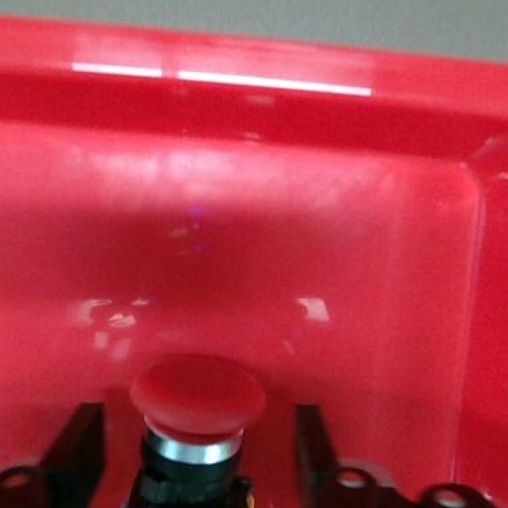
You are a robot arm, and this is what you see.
**Question:** Can you estimate how wide the red button actually is?
[1] 3.7cm [2] 1.1cm [3] 2.5cm [4] 1.7cm
**Answer:** [1]

**Question:** Find the distance between the red button and the camera.
[1] 10.3cm [2] 7.4cm [3] 20.3cm [4] 14.5cm
**Answer:** [4]

